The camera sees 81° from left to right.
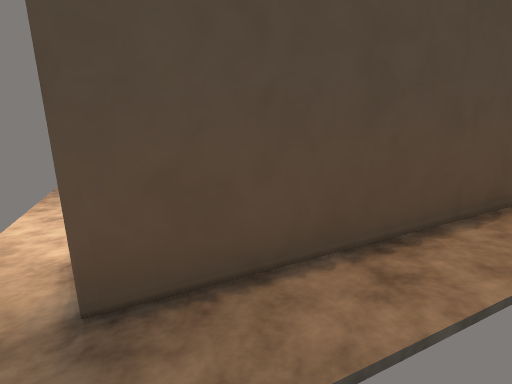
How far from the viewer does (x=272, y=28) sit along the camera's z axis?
1548mm

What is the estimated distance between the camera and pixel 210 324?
1279 millimetres

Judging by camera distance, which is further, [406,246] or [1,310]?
[406,246]

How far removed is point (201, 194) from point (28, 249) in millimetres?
1746

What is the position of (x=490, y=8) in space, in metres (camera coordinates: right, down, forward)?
(1.798, -1.407, 2.281)

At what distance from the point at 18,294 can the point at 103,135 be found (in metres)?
1.07

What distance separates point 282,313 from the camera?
1333 mm

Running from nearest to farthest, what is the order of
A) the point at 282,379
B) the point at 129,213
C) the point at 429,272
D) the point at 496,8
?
1. the point at 282,379
2. the point at 129,213
3. the point at 429,272
4. the point at 496,8

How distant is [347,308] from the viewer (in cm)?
134.7

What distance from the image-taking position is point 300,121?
1705 millimetres

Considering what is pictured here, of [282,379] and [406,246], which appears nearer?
[282,379]

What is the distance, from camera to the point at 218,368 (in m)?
1.03

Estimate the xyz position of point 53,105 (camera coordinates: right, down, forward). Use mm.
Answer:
(-816, -348, 1198)

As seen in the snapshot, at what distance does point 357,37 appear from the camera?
1788 mm

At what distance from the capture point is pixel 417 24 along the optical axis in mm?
1981

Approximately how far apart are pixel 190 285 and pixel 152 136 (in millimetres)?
785

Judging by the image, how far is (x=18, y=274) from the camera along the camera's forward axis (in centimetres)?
187.1

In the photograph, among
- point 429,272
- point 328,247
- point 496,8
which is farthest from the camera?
point 496,8

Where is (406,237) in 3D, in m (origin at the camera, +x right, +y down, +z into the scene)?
(1.104, 0.334, 2.183)

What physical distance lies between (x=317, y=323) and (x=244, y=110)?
1.07m

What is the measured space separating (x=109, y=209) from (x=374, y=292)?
1.32 metres

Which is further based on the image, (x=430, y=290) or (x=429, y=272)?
(x=429, y=272)

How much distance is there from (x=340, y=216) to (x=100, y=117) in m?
1.47
